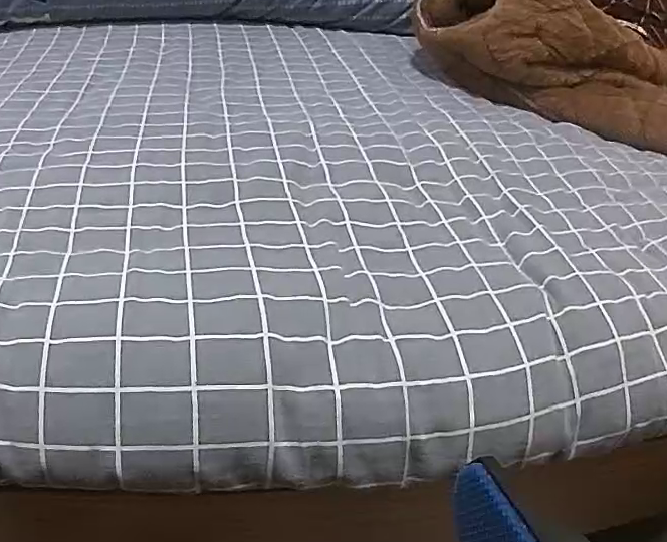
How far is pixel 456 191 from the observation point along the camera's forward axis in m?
0.633

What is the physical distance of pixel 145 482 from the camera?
0.369 meters

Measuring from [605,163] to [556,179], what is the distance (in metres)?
0.116

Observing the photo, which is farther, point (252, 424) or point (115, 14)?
point (115, 14)

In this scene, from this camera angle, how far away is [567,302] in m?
0.488

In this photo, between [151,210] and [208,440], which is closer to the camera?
[208,440]

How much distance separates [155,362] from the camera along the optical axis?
384 mm

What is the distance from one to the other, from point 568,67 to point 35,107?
752 millimetres

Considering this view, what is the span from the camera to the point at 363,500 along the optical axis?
1.503 ft

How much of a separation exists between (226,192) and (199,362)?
0.225 meters

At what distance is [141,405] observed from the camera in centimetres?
36.9

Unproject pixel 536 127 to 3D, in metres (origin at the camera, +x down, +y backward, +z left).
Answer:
(-0.194, -0.808, -0.285)

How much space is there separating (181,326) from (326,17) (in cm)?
89.6

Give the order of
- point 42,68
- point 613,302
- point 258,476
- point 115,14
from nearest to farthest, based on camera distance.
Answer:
point 258,476, point 613,302, point 42,68, point 115,14

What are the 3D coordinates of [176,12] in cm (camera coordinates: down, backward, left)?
(-49.5, -107.8, 28.0)

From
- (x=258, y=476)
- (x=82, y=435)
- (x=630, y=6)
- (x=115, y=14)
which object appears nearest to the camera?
(x=82, y=435)

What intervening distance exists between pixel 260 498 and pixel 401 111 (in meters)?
0.547

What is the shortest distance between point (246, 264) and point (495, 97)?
0.581 m

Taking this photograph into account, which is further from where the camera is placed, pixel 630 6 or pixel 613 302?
pixel 630 6

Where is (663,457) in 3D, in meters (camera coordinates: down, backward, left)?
(0.177, -0.540, -0.339)

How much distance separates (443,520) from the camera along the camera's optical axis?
0.508 metres

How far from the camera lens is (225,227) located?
52.5 cm

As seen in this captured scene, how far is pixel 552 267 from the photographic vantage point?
52.4cm
